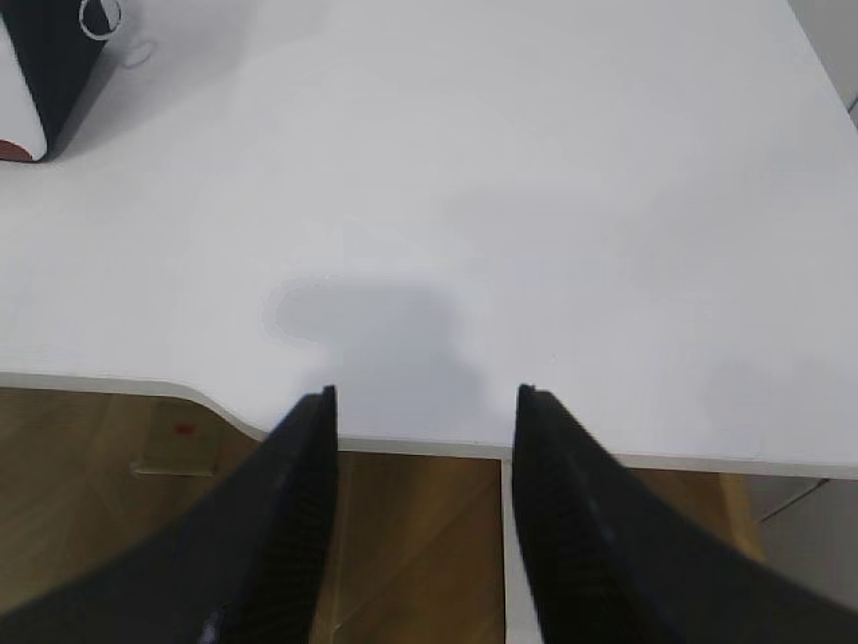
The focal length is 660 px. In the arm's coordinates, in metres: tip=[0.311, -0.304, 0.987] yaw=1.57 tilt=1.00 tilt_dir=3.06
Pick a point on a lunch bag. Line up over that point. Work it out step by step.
Lunch bag: pixel (47, 61)
Where the gripper would land: (369, 599)
Error right in the image ≈ -0.194 m
Error up in the image ≈ 0.283 m
Image right, in the arm's axes = (cos(yaw), sin(yaw)) = (cos(1.57), sin(1.57)) = (0.001, 1.000)
Image up, in the arm's axes = (-sin(yaw), cos(yaw)) = (-1.000, 0.001)
Move = error right · image right + error up · image up = -0.194 · (0.001, 1.000) + 0.283 · (-1.000, 0.001) = (-0.283, -0.194) m
New position = tip + move = (0.311, -0.304) + (-0.283, -0.194) = (0.028, -0.498) m
Distance to move = √((-0.283)² + (-0.194)²) = 0.343 m
Lined up to begin with (within 0.02 m)? 0.343 ≥ 0.02, so no
